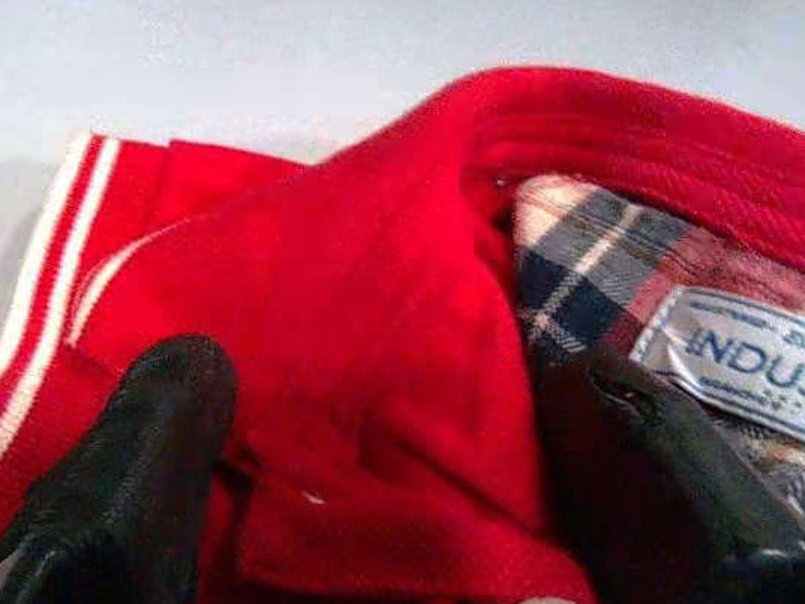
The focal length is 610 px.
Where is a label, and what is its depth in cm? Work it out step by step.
Position in the image: (730, 349)
Edges: (716, 406), (757, 303)
Size in the image = √((757 - 716)² + (406 - 303)²) = 111 px
Actual size ≈ 1.9 cm
Distance from the camera = focal length · actual size / size in the image = 610 · 1.9 / 111 = 10.4 cm
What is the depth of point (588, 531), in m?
0.08
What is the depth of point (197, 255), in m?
0.12
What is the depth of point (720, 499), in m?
0.06
